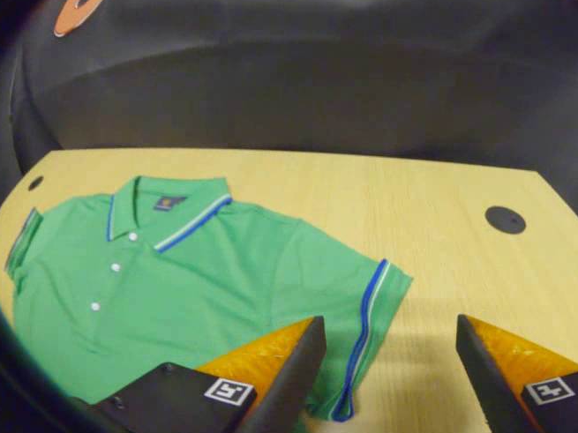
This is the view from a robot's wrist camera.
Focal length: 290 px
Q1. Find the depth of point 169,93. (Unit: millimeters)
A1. 390 millimeters

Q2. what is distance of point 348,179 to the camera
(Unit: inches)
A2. 14.0 inches

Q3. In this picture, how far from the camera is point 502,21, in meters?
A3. 0.201 meters

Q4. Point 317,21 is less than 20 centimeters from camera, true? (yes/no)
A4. No

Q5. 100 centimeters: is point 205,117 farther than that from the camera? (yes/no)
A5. No

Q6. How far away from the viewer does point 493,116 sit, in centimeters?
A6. 30.7 centimeters

